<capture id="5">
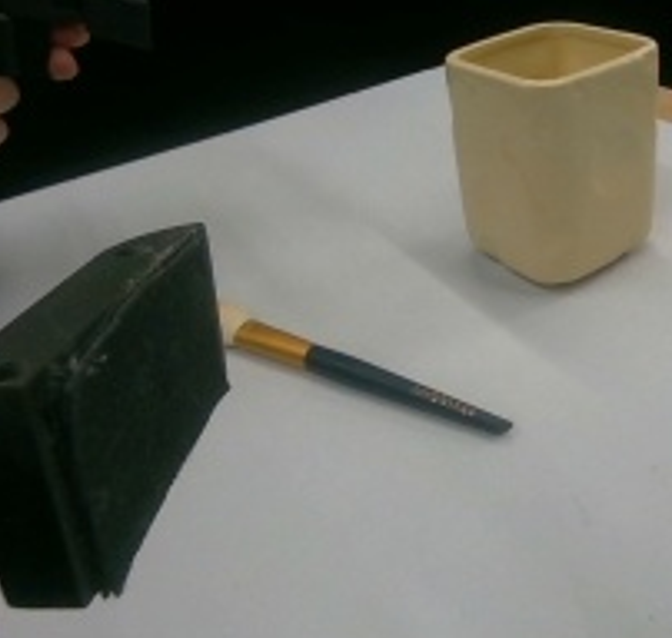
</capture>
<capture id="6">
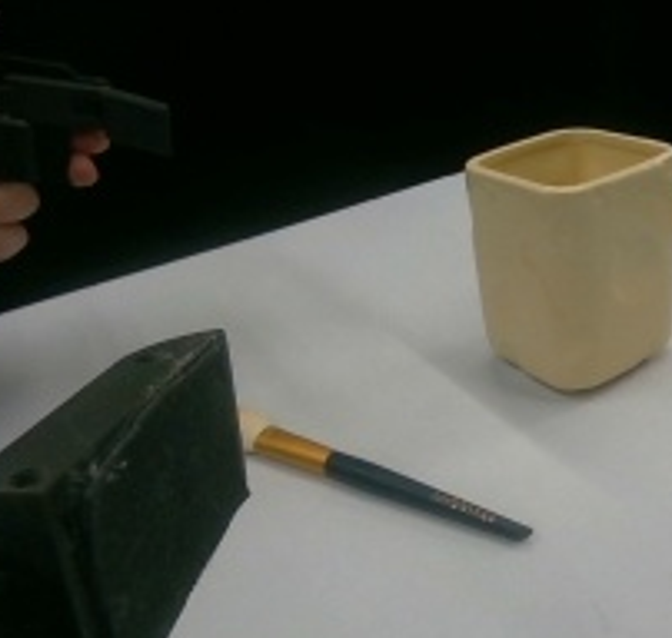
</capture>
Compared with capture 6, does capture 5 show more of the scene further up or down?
Down.
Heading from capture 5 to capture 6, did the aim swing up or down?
Up.
